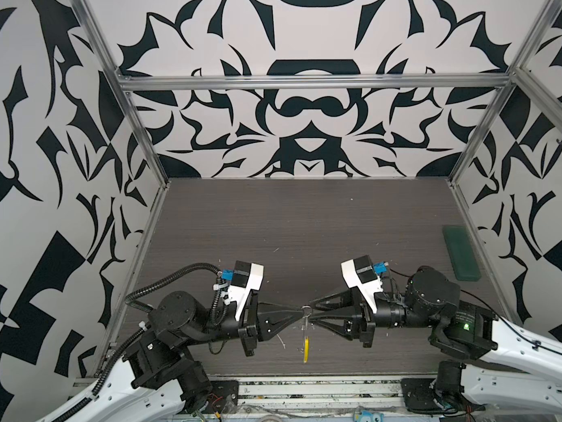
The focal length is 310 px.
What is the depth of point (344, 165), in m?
1.228
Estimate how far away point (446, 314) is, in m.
0.458
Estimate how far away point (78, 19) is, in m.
0.794
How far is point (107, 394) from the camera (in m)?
0.462
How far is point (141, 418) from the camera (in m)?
0.574
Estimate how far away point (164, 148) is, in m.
1.155
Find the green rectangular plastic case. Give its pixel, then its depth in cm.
(460, 245), 103.1 cm
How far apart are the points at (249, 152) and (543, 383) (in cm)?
102.7
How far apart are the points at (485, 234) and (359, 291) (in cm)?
85.1
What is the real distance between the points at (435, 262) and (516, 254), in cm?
23.2
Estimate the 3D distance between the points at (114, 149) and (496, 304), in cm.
125.7
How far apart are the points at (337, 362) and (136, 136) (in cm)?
97.6
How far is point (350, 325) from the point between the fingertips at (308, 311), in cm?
7.2
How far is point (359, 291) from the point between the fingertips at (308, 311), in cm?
10.5
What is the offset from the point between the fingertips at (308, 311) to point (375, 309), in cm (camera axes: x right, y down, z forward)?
10.4, -1.6, -3.8
